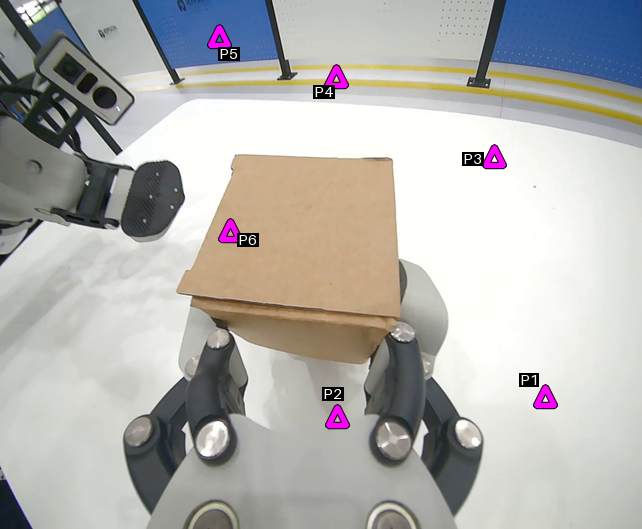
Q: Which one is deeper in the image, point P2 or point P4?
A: point P4
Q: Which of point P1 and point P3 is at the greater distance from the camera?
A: point P3
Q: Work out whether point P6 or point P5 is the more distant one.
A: point P5
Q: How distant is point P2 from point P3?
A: 323mm
